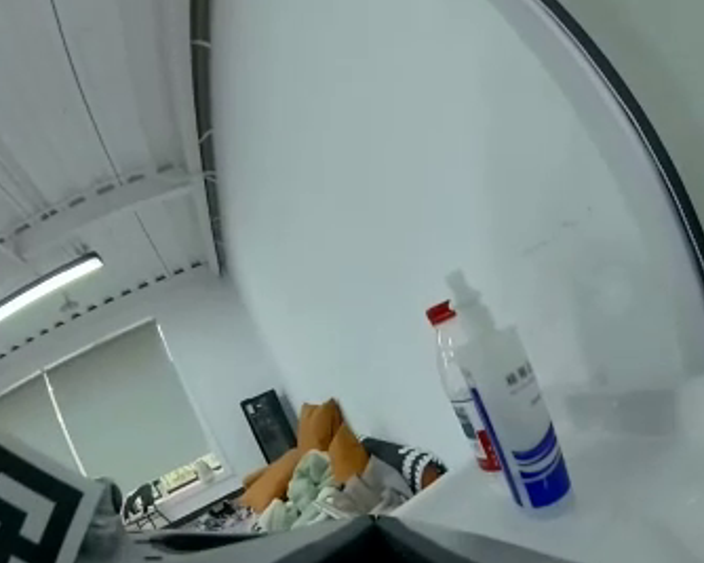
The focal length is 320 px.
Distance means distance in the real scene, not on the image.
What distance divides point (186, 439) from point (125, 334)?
155.9 centimetres

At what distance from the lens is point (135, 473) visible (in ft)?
10.066

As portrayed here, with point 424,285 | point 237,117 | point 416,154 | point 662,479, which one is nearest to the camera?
point 662,479

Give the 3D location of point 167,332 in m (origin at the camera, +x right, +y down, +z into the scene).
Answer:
(-2.320, 0.545, 3.706)

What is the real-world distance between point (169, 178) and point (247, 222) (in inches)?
40.20

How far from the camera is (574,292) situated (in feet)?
1.102

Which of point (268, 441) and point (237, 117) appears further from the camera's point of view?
point (268, 441)

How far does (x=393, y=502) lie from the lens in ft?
2.340

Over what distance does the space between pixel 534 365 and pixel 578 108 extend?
336 mm

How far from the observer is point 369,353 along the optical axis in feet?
3.125

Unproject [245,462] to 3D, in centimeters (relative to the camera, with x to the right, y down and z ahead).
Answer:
(-135.3, 215.1, 338.3)

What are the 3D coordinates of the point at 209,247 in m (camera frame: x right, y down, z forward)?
(-1.562, -0.412, 3.467)

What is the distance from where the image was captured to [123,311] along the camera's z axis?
3627mm

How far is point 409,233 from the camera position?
0.604 metres

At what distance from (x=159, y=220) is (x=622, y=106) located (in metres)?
3.373

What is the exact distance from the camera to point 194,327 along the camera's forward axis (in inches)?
149.98

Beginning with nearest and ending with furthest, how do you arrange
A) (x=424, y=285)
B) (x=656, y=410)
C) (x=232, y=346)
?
(x=656, y=410), (x=424, y=285), (x=232, y=346)

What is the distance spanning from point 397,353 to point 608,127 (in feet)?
2.091

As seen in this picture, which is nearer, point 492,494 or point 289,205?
point 492,494

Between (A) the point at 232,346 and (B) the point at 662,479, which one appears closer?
(B) the point at 662,479

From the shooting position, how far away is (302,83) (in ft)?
2.603

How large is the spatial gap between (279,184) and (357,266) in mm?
564

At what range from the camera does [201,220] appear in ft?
9.645
